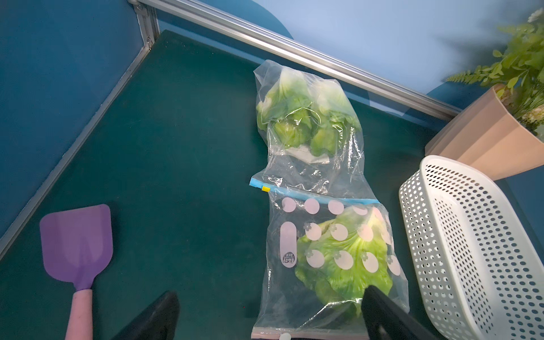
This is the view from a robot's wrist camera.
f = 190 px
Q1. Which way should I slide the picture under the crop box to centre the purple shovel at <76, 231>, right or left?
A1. right

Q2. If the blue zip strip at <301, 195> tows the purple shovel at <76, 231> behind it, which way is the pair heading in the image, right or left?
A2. right

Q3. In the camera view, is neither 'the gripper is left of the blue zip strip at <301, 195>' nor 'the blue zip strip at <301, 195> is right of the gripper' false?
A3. yes

